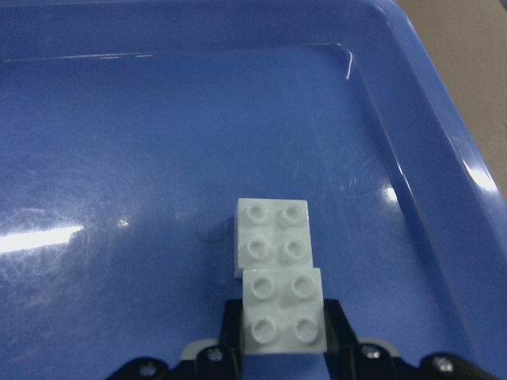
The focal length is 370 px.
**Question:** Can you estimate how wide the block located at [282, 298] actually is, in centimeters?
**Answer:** Somewhere near 3.1 cm.

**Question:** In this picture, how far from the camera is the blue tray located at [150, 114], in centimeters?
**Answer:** About 20.0 cm from the camera.

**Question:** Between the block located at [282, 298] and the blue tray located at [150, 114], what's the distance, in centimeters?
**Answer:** About 12.2 cm apart.

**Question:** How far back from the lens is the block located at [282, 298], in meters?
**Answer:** About 0.144 m.

